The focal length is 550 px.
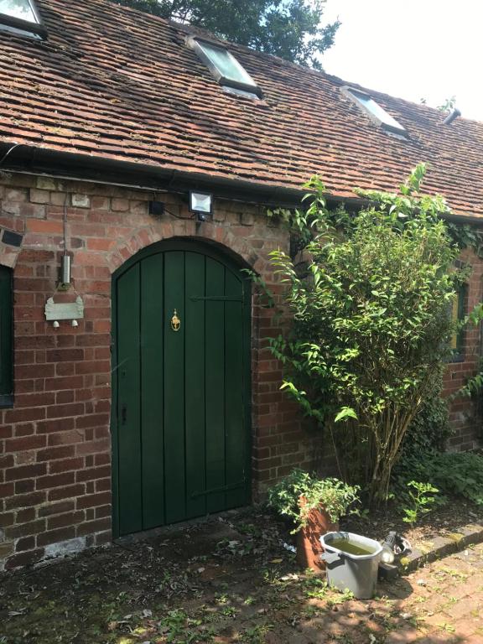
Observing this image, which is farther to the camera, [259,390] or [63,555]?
[259,390]

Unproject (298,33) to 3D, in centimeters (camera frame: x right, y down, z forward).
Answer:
(161, -808, 1530)

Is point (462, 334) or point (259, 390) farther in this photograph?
point (462, 334)

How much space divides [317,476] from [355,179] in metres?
3.56

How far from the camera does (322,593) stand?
12.6 ft

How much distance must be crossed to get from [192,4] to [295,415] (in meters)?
12.4

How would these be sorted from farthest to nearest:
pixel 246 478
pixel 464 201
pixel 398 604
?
pixel 464 201 → pixel 246 478 → pixel 398 604

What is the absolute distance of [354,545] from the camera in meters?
4.09

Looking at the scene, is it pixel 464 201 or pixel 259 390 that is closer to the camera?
pixel 259 390

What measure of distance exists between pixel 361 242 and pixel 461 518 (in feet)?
9.14

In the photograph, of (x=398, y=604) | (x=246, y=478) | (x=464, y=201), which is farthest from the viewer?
(x=464, y=201)

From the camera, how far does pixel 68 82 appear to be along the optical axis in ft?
17.4

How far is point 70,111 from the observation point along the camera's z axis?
4789mm

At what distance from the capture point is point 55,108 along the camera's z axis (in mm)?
4730

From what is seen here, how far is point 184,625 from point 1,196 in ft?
10.6

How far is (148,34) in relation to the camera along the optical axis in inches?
308

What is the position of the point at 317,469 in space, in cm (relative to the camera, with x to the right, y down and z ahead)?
(84, 164, 607)

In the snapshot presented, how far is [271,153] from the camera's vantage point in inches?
241

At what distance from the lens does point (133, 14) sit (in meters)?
8.27

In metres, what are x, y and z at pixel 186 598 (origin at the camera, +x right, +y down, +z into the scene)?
(-0.38, 1.91, 3.77)

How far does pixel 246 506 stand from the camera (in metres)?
5.55

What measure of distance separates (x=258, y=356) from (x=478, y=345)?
413 centimetres

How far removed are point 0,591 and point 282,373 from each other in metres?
3.12
